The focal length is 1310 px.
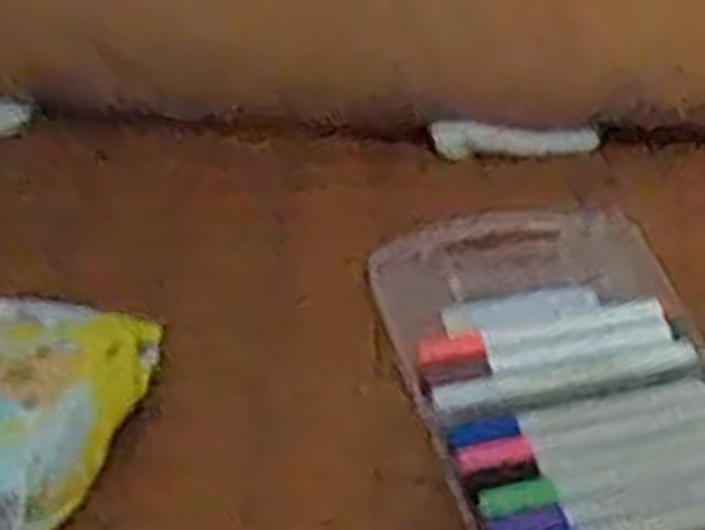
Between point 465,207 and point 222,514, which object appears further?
point 465,207

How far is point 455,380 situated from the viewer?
0.605 m

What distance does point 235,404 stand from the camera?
0.600m

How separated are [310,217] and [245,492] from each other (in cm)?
19.0

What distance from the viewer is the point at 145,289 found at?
65.5cm

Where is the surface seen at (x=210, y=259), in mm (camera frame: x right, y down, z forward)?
(-71, -2, 674)

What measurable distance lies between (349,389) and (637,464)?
0.135 m

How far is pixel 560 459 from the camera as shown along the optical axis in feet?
1.836

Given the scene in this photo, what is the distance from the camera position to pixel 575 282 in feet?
2.189

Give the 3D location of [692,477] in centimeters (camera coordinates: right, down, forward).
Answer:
(14.5, 9.0, 54.7)

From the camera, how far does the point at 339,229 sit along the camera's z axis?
2.265 ft

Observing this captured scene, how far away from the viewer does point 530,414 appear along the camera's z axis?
585mm

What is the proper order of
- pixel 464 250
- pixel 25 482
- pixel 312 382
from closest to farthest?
pixel 25 482, pixel 312 382, pixel 464 250

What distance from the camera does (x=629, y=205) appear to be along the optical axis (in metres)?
0.714

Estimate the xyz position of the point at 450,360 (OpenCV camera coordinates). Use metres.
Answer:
(0.046, 0.045, 0.613)

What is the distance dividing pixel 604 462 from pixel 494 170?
24.3 centimetres

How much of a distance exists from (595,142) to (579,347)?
0.184m

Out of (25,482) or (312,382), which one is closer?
(25,482)

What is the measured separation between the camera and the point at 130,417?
0.588 metres

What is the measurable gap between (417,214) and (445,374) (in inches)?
4.77

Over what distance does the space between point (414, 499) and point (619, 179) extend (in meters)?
0.267

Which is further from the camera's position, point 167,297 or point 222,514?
point 167,297

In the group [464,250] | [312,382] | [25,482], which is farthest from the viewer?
[464,250]
